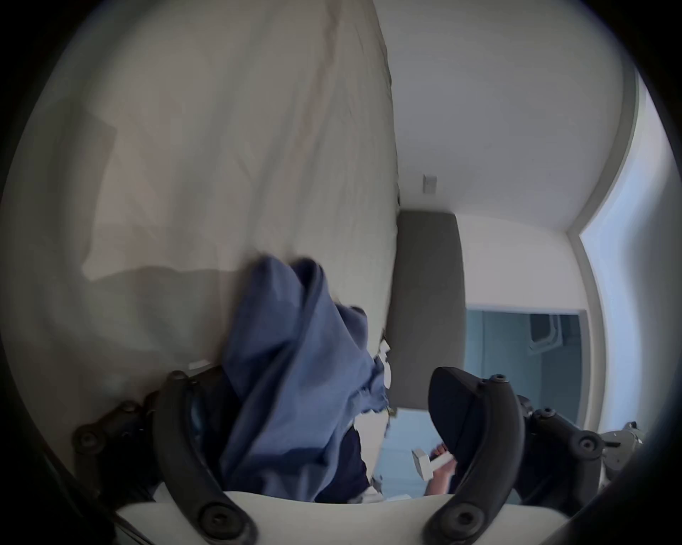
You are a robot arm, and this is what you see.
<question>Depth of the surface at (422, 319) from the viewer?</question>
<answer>It's 1123 mm away.</answer>
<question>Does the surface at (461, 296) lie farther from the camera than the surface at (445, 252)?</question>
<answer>No</answer>
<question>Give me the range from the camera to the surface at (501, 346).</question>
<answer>It's about 4159 mm away.</answer>
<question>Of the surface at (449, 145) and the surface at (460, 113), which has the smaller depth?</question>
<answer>That would be the surface at (460, 113).</answer>
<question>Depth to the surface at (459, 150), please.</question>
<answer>It's 1049 mm away.</answer>
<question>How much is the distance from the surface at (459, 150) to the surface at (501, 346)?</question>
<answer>approx 5505 mm</answer>
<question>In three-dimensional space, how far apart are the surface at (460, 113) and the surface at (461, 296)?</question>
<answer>Somewhere around 1157 mm.</answer>
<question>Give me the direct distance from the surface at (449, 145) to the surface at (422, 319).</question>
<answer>I get 1155 mm.</answer>
